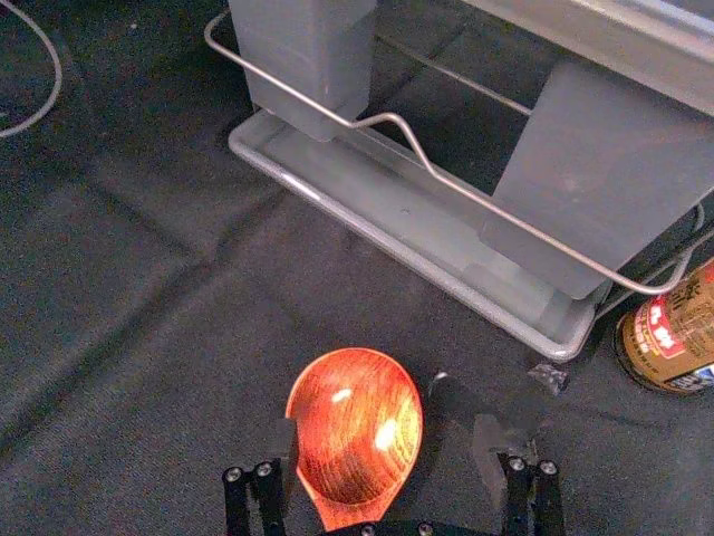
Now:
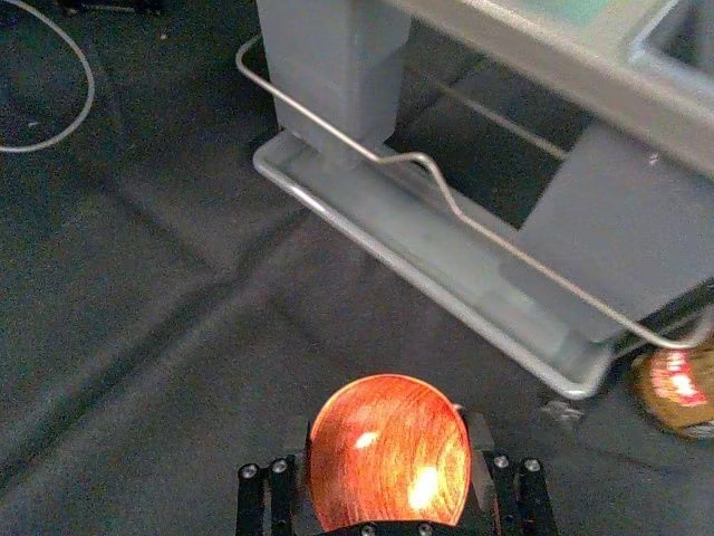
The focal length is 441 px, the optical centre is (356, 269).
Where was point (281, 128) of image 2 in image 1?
[256, 109]
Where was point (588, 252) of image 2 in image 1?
[564, 204]
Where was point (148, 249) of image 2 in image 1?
[125, 235]
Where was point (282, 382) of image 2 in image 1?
[266, 360]
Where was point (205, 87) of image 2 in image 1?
[177, 73]
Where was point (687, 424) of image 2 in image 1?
[671, 377]
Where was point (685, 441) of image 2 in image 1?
[670, 395]
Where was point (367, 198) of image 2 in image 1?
[345, 174]
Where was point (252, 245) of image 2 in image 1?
[231, 226]
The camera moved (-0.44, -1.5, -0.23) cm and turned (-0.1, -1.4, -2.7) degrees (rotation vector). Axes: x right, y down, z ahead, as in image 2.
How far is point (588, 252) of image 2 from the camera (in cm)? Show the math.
Same point in image 1: (564, 204)
Lens distortion: small
With the camera's turn undone = (564, 204) rotated by (0.1, 1.4, 2.7) degrees = (580, 213)
Shift in y = 213 - 252 = -39 px
Pixels from centre = 213 - 269 = -56 px
Depth = (focal length * move down - pixels from centre * move ahead) / shift = (441 * (-1.5) - (-56) * (-0.23)) / (-39) = (-661.5 - 12.88) / (-39) = -674.38 / (-39) = 17.3 cm
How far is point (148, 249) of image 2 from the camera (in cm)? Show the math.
Same point in image 1: (125, 235)
Lens distortion: small
With the camera's turn undone = (125, 235) rotated by (0.1, 1.4, 2.7) degrees = (140, 224)
Shift in y = 224 - 249 = -25 px
Pixels from centre = 224 - 269 = -45 px
Depth = (focal length * move down - pixels from centre * move ahead) / shift = (441 * (-1.5) - (-45) * (-0.23)) / (-25) = (-661.5 - 10.35) / (-25) = -671.85 / (-25) = 26.9 cm
